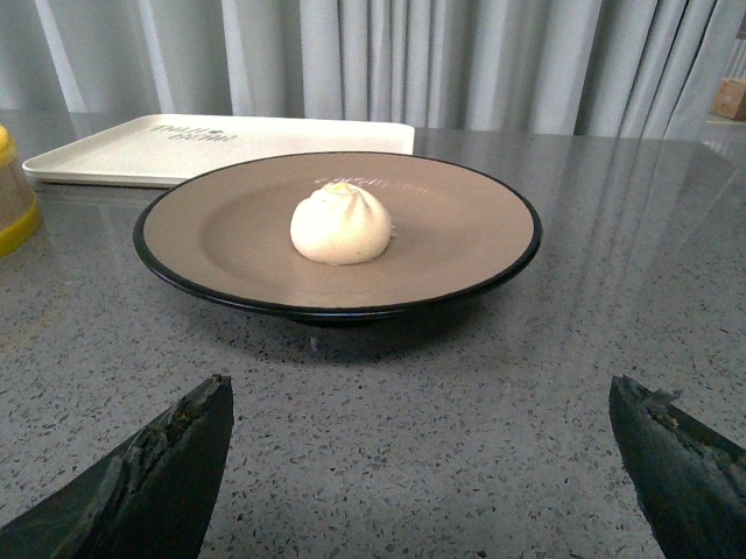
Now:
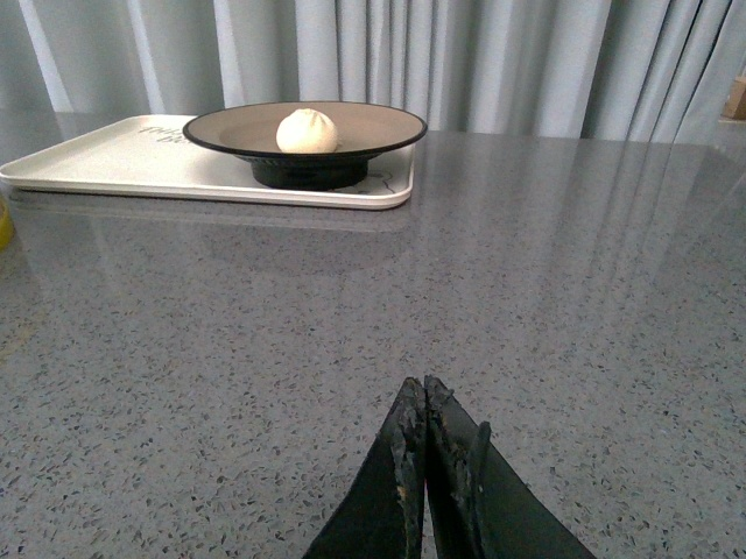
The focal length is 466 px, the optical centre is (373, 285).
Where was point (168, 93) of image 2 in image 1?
[177, 92]
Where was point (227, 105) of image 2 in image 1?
[234, 103]
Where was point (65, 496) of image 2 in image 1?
[112, 431]
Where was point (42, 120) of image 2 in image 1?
[57, 120]
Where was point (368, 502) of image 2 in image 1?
on the gripper
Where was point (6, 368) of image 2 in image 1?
[49, 333]
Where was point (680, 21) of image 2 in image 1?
[667, 22]
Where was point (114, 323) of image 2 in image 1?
[142, 296]
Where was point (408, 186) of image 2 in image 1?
hidden
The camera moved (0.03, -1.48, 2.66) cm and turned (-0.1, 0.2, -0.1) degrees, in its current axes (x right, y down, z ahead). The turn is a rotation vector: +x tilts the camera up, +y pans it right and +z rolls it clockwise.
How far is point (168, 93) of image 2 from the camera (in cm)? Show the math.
In image 1: (177, 92)
Lens distortion: small
With the camera's turn undone = (177, 92) rotated by (0.1, -0.2, 0.1) degrees = (175, 90)
Parallax in x = 175 - 168 = 7 px, too small to triangulate
Depth ~ 67.2 cm
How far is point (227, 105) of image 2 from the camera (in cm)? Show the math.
In image 1: (234, 103)
Lens distortion: small
With the camera's turn undone = (234, 103) rotated by (0.1, -0.2, 0.1) degrees = (232, 102)
Parallax in x = 232 - 227 = 5 px, too small to triangulate
Depth ~ 66.8 cm
